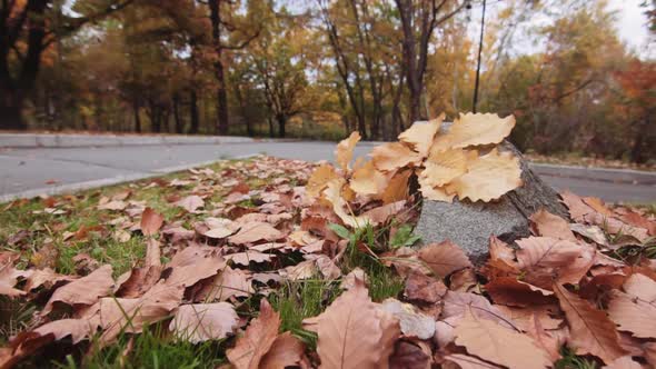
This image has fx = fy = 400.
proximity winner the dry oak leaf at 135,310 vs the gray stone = dry oak leaf
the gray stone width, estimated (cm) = 22.1
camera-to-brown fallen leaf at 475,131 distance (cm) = 70.9
